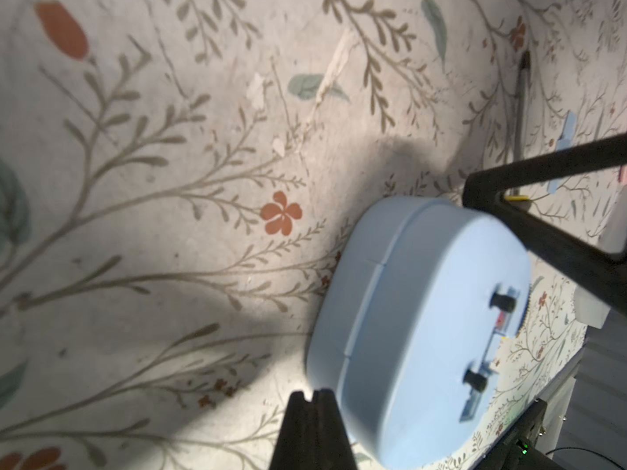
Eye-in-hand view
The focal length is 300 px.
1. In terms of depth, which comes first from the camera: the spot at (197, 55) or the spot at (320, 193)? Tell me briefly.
The spot at (197, 55).
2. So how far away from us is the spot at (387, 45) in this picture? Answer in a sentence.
The depth is 104 mm.
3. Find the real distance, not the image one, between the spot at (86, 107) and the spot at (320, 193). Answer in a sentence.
That's roughly 65 mm.
